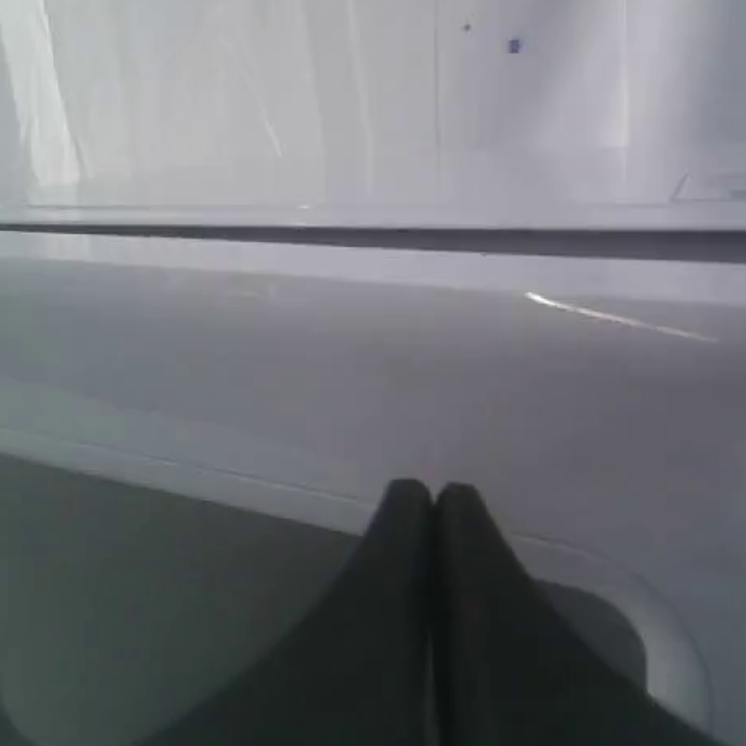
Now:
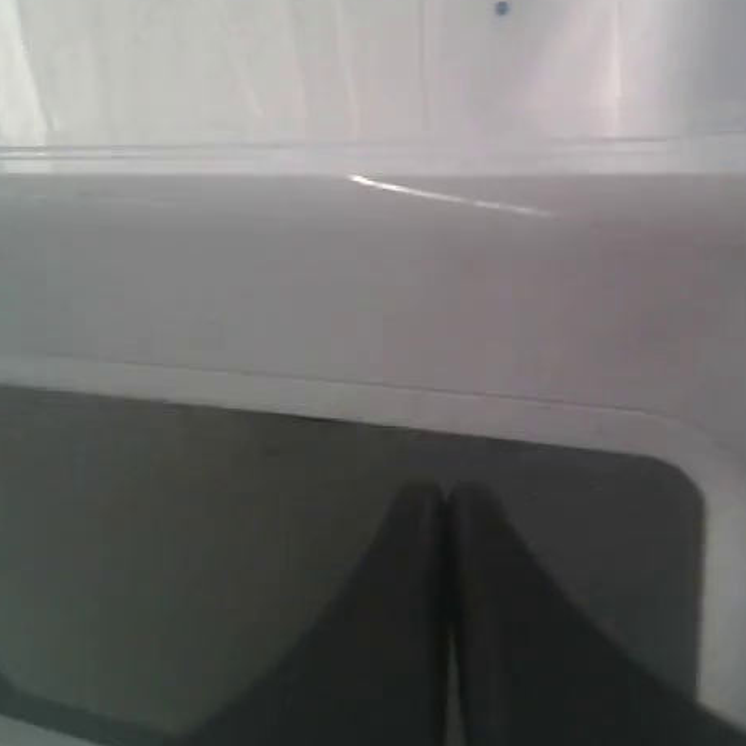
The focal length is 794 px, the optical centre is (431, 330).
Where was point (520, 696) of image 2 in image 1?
on the gripper
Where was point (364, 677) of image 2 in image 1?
on the gripper
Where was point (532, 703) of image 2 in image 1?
on the gripper
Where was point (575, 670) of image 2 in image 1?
on the gripper
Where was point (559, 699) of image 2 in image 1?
on the gripper
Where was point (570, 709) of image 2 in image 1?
on the gripper
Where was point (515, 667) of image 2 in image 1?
on the gripper
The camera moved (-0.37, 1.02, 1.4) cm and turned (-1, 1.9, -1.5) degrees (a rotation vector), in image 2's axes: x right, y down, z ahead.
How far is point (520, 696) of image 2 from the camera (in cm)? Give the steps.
Match in image 1: it moves with the camera, so can't triangulate
Estimated depth ≈ 6.6 cm
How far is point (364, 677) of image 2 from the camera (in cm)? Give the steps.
Match in image 1: it moves with the camera, so can't triangulate
Estimated depth ≈ 6.8 cm
